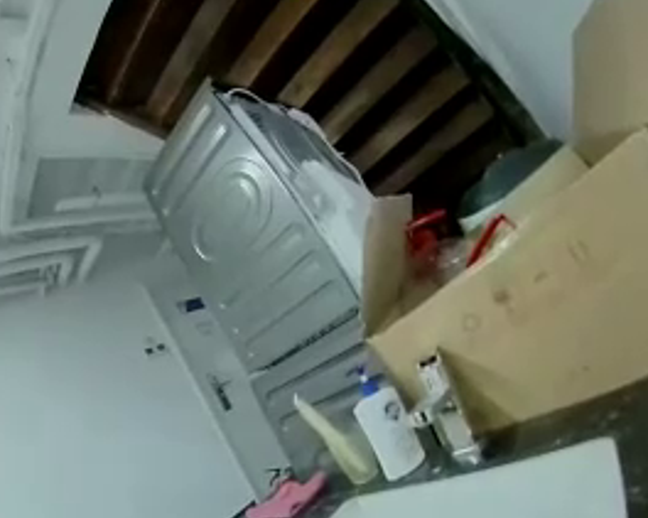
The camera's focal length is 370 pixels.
Is point (x=94, y=155) set back farther from the camera than point (x=106, y=209)?
1: Yes
2: No
2
Less than 1 m between the lens and point (x=180, y=428)?
1: No
2: Yes
1
I wonder if point (x=497, y=229) is further away from the camera than point (x=175, y=315).
1: No
2: Yes
1
ok so point (x=1, y=344) and point (x=47, y=207), which one is further away from the camera in this shot
1: point (x=1, y=344)
2: point (x=47, y=207)
2
Could you tell me how far apart point (x=180, y=428) and point (x=94, y=155) really are?
1: 1.87 m
2: 3.64 m
3: 13.85 m
4: 7.10 m
1
